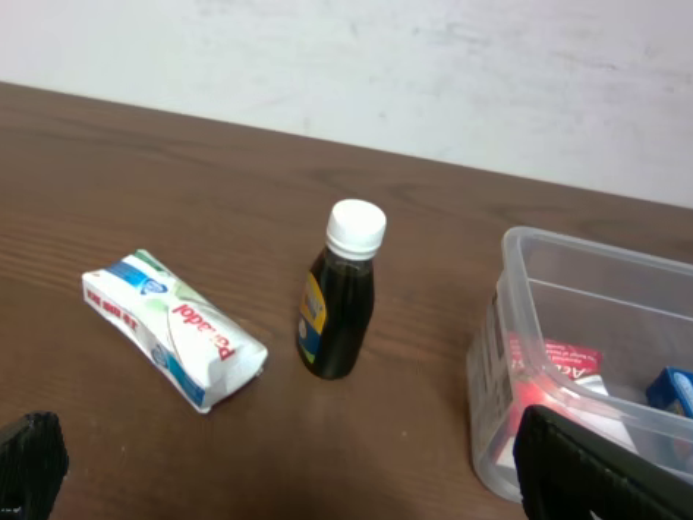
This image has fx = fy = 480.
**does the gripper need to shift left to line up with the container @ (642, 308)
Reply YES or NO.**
NO

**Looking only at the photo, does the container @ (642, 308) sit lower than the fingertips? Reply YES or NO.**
NO

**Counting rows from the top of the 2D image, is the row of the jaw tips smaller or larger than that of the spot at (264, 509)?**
smaller

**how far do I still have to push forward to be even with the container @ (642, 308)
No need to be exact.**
18cm

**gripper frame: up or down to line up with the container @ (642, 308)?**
down

